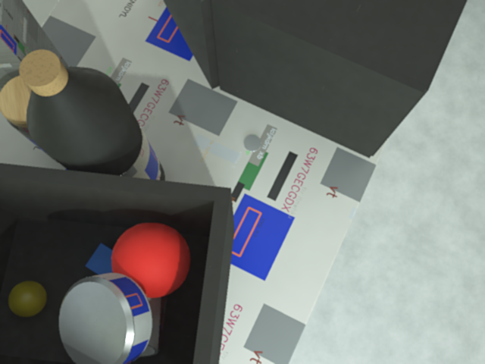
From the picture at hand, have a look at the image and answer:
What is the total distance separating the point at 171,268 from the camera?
45.2cm

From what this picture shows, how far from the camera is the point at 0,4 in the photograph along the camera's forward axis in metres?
0.492

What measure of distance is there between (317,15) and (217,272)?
10.89 inches

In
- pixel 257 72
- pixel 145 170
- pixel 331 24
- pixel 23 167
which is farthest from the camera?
pixel 257 72

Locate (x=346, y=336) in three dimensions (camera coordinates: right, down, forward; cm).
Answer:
(25.7, 38.1, 117.9)

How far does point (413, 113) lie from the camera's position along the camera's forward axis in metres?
1.336

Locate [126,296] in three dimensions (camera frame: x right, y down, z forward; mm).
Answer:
(-101, 99, 414)

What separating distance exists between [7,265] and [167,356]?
239 millimetres

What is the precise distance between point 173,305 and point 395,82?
14.68 inches

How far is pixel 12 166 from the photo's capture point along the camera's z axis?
16.74 inches

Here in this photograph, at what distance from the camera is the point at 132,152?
473 mm

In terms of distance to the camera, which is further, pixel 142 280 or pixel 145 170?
pixel 145 170

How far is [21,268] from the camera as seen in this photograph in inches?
24.25

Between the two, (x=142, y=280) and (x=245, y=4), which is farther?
(x=245, y=4)

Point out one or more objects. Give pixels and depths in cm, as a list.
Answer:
- coin [252, 142]: 66.2 cm
- bottle [85, 120]: 39.2 cm

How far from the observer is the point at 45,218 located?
633 mm

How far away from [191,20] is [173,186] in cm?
25.9

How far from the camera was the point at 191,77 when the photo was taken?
69.1cm
